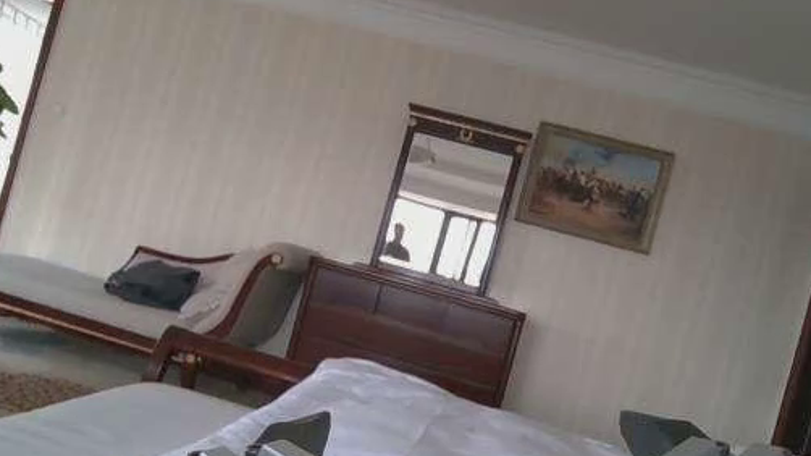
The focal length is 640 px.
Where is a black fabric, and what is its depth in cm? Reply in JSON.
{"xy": [157, 285], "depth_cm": 330.9}
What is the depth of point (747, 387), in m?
3.63
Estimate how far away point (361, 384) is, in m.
1.54
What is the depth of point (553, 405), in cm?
371.0
